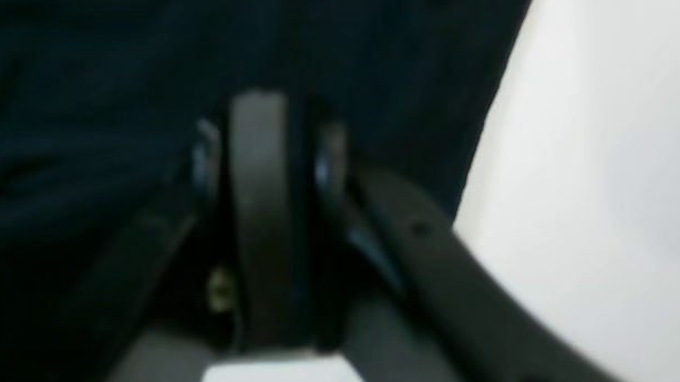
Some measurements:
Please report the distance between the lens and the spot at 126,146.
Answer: around 205 millimeters
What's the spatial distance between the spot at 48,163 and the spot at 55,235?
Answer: around 29 millimeters
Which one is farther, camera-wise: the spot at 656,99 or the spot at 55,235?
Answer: the spot at 656,99
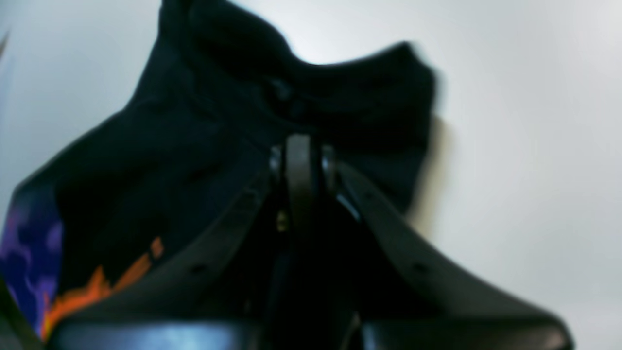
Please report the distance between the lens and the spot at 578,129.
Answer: around 148 millimeters
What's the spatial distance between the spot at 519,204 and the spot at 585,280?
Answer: around 46 millimeters
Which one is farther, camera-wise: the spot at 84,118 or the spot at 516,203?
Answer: the spot at 84,118
